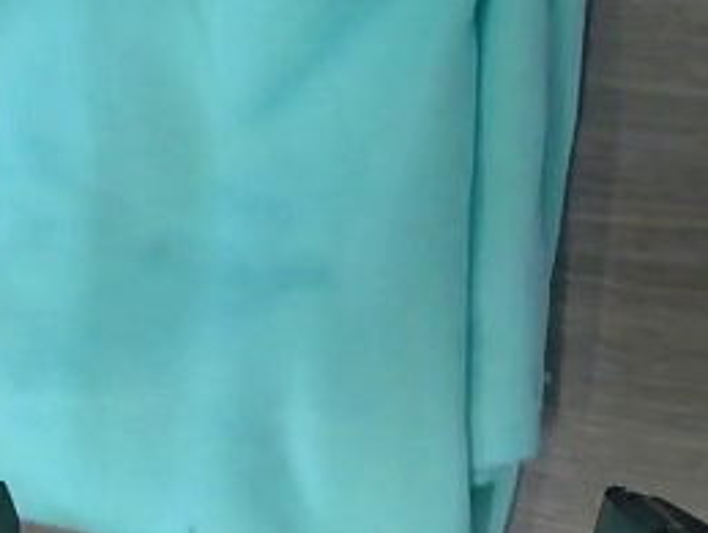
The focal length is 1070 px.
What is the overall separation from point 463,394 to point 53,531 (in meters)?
0.131

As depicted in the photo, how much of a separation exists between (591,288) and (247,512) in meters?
0.089

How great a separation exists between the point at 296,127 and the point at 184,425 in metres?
0.071

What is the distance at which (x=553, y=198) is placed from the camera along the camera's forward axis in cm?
21.8

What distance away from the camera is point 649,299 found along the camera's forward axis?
21.8 cm

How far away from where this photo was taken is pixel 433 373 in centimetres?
21.9

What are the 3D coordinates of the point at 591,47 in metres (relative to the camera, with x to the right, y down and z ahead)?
(0.047, -0.043, 0.220)

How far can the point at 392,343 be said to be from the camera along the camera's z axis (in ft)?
0.723

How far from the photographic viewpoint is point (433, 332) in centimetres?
21.8

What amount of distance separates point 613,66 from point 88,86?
10.4cm

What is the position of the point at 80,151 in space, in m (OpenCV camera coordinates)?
(-0.056, -0.023, 0.223)

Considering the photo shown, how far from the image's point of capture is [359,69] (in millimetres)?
210

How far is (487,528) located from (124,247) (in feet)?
0.324

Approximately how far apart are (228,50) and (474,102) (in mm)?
48

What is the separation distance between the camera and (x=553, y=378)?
0.742 feet

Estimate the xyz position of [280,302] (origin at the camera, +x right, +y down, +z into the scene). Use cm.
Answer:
(-1.6, 0.8, 22.5)

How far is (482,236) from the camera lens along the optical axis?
0.213 meters

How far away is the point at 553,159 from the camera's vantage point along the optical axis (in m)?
0.218
